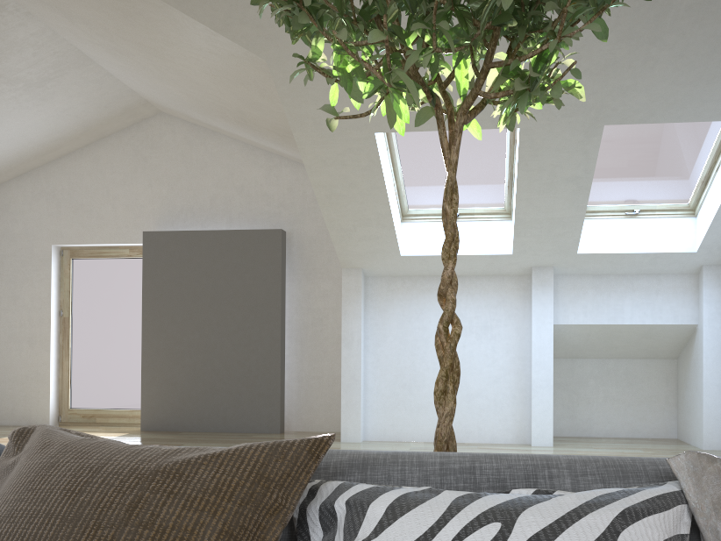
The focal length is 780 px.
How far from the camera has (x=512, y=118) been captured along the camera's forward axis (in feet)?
5.98

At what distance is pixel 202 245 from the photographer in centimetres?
877

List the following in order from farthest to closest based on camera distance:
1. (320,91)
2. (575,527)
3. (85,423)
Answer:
(85,423) → (320,91) → (575,527)

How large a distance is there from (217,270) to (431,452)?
7.70 m

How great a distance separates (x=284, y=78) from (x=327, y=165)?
994mm

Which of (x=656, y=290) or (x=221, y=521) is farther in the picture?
(x=656, y=290)

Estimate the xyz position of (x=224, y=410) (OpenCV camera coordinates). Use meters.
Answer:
(-1.51, 1.55, 8.52)

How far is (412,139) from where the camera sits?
256 inches

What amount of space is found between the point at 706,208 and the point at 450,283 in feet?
19.2

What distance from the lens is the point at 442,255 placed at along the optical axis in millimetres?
1625

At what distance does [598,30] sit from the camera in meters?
1.49

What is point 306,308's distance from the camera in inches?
347

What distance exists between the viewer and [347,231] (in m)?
7.11

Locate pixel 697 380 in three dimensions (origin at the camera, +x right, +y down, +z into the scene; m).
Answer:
(3.21, 1.05, 7.26)

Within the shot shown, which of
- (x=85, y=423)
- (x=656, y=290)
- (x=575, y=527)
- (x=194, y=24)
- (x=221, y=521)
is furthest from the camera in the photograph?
(x=85, y=423)

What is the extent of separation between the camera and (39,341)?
9.31 m

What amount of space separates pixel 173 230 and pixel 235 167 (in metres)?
1.02

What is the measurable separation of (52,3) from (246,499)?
19.7 feet

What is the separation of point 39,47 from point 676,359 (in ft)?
22.7

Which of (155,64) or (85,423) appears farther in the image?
(85,423)

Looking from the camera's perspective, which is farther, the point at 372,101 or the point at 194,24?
the point at 372,101

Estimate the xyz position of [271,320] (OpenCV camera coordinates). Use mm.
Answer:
(-975, 550, 8544)

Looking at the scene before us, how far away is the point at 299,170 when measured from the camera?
9.01m
